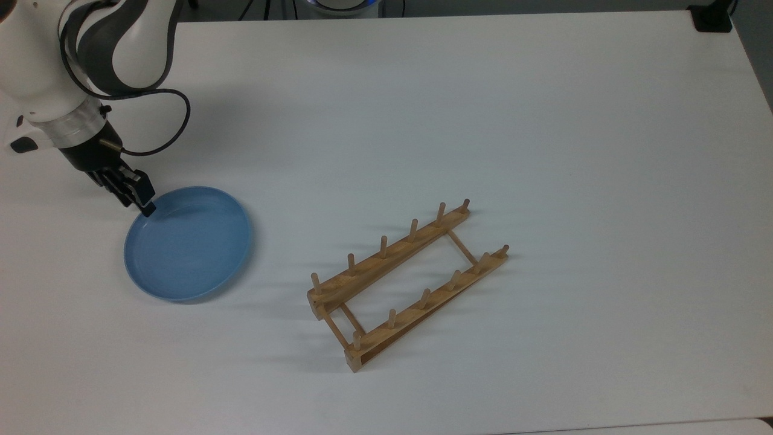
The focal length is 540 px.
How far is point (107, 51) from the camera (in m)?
0.599
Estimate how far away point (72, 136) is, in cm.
69.7
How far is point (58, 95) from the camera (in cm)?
65.9
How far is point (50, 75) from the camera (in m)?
0.638
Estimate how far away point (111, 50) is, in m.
0.599
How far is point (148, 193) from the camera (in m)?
0.819
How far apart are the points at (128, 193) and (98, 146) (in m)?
0.098
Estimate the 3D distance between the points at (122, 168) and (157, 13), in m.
0.257
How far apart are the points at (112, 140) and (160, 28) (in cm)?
20.4
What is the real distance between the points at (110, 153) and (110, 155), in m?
0.003
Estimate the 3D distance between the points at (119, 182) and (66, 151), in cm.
8.8
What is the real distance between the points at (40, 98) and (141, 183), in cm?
17.5
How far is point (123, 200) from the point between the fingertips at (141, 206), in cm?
2.8
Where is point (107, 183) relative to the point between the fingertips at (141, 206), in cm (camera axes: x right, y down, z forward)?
-2.8, -3.5, -5.0
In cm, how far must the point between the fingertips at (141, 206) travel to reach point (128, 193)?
7.1
